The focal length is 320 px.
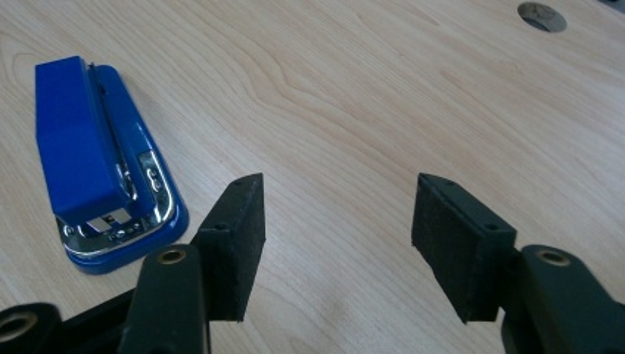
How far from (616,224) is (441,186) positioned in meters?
0.195

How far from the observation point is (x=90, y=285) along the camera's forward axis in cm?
15.4

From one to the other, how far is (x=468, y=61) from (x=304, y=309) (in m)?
0.240

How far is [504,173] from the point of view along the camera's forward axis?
0.703 ft

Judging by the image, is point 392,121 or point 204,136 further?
point 392,121

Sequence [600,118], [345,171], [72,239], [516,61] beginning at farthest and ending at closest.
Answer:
[516,61]
[600,118]
[345,171]
[72,239]

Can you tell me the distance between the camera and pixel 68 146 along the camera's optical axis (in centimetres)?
13.7

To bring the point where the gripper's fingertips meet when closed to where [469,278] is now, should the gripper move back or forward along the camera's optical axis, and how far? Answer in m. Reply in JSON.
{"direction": "back", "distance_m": 0.039}

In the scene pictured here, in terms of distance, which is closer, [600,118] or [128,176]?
[128,176]

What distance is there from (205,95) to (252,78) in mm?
36

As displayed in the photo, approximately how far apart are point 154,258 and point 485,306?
0.075m

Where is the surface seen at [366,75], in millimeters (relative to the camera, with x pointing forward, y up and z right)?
(247, 79, 43)

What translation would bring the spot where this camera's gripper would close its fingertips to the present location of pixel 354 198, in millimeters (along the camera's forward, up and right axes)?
(80, -4, 17)

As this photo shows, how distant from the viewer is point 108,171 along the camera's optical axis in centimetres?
13.4

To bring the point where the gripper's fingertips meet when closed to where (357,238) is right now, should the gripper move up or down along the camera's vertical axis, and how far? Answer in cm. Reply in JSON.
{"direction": "down", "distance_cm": 2.6}

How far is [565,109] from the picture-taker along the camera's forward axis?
251 mm

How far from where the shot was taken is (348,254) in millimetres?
175

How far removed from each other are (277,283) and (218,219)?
0.098 m

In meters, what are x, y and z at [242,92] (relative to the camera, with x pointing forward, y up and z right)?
(0.226, 0.060, -0.048)

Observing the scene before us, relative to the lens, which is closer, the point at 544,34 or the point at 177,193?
the point at 177,193

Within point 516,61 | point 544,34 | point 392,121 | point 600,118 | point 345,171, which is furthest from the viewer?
point 544,34

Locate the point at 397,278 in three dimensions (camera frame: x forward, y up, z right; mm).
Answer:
(171, -54, 46)

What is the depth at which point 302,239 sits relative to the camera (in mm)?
177

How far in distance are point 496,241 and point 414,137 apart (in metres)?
0.160

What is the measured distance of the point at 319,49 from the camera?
0.842 feet

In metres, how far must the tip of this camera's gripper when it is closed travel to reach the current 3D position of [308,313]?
0.075

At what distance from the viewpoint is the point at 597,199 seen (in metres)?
0.211
